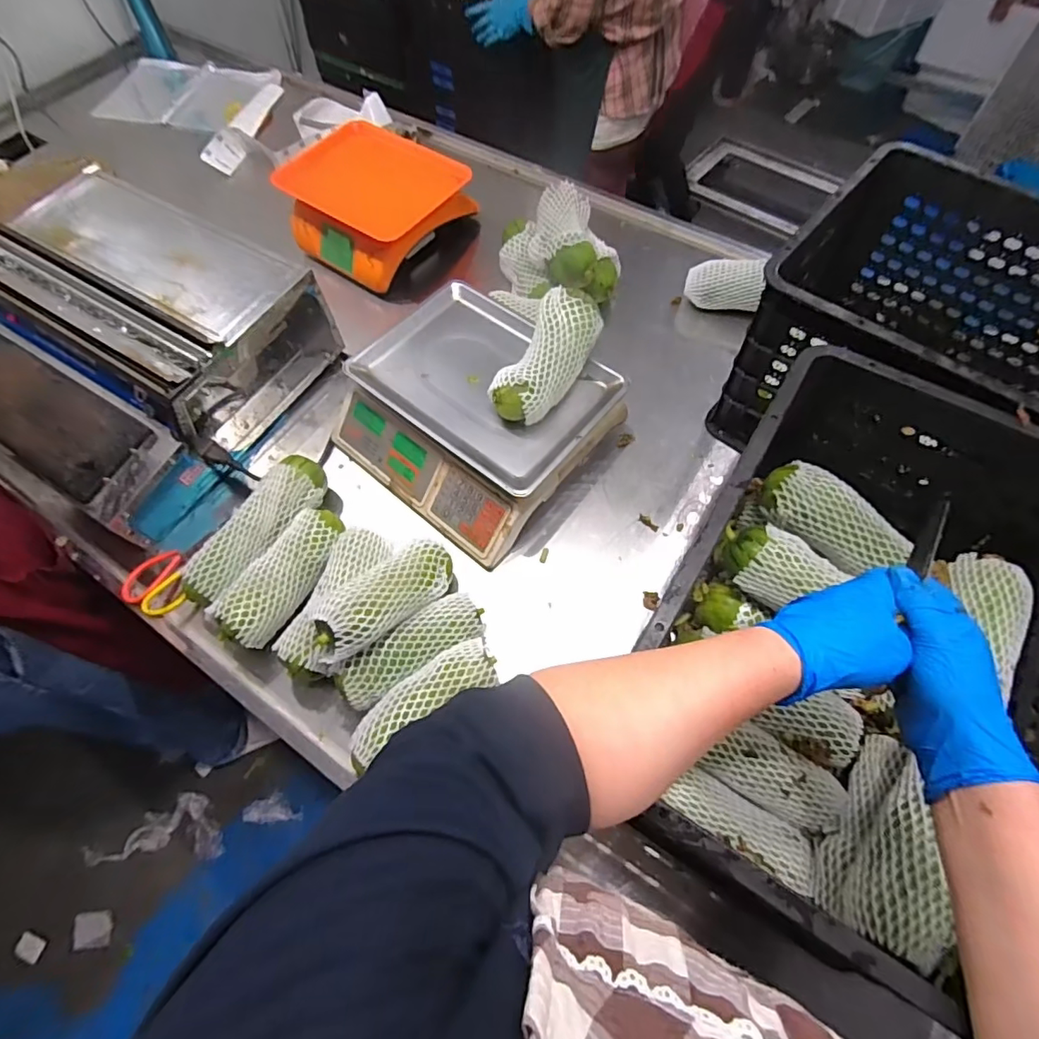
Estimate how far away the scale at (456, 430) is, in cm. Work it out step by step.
Endpoints: (371, 343), (553, 494)
Physical span ≈ 34.5 cm
Span in the image = sqrt((553 - 371)^2 + (494 - 343)^2) = 236 px
Focal length ≈ 540 px
Distance from the camera = focal length * physical span / span in the image = 540 * 34.5 / 236 = 78.9 cm
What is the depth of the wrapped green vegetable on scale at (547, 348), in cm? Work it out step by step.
Endpoints: (584, 294), (506, 422)
Physical span ≈ 19.9 cm
Span in the image = sqrt((584 - 506)^2 + (422 - 294)^2) = 150 px
Distance from the camera = focal length * physical span / span in the image = 540 * 19.9 / 150 = 71.6 cm
